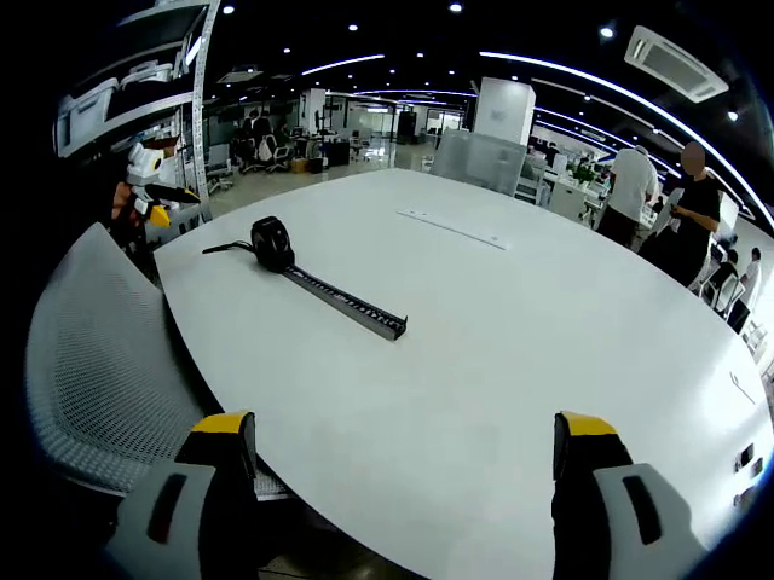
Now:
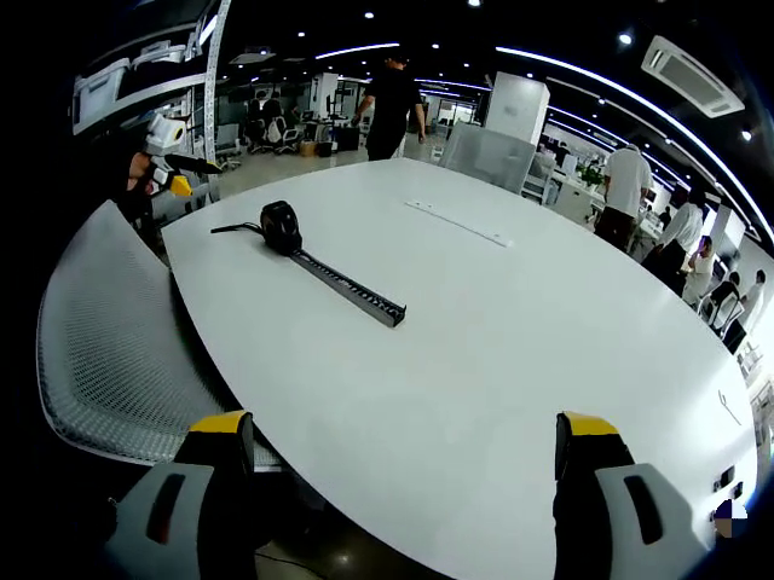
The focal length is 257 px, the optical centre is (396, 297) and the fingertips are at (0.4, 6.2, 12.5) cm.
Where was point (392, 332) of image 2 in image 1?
[392, 345]
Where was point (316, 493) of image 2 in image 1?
[318, 514]
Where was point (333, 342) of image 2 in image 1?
[331, 359]
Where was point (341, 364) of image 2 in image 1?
[341, 381]
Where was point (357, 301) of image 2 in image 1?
[354, 315]
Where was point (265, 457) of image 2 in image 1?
[268, 485]
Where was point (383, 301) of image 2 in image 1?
[383, 314]
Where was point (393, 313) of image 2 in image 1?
[394, 325]
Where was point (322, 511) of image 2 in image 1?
[330, 532]
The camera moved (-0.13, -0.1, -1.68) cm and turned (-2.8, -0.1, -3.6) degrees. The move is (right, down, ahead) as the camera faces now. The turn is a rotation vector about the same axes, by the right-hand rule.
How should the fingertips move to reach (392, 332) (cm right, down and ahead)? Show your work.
In image 1: (392, 345)
Lens distortion: small
Corrected for the turn = (392, 345) rotated by (2.8, 0.1, 3.6) degrees = (390, 332)
Parallax in x = 390 - 392 = -2 px, too small to triangulate
Depth by eye ≈ 33.0 cm
Right of the camera = (x - centre x) × depth / focal length = (392 - 396) × 33.0 / 257 = -0.5 cm
Down from the camera = (y - centre y) × depth / focal length = (332 - 297) × 33.0 / 257 = 4.5 cm
From the fingertips = (right, down, depth) - fingertips = (-0.5, 4.5, 33.0) - (0.4, 6.2, 12.5) = (-0.9, -1.7, 20.5) cm
Is that point where the fingertips would close? no
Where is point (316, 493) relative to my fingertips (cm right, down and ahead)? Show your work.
In image 1: (318, 514)
Lens distortion: too large to triangulate
Depth by eye ≈ 17.9 cm
Right of the camera ≈ -7.5 cm
Down from the camera ≈ 18.3 cm
From the fingertips = (right, down, depth) - fingertips = (-7.5, 18.3, 17.9) - (0.4, 6.2, 12.5) = (-7.9, 12.1, 5.4) cm
Is that point where the fingertips would close? no
